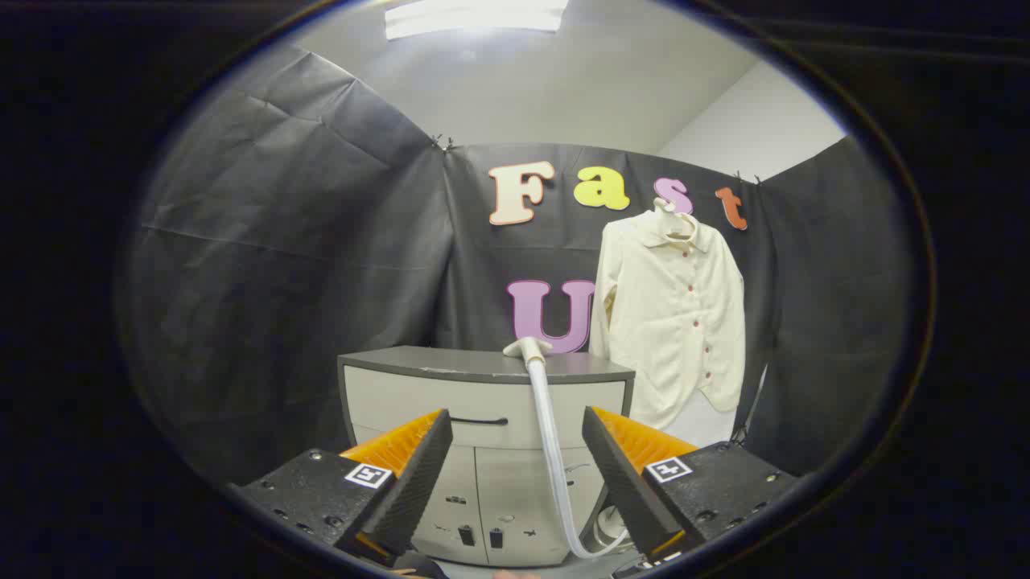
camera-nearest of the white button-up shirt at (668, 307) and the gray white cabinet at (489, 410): the gray white cabinet
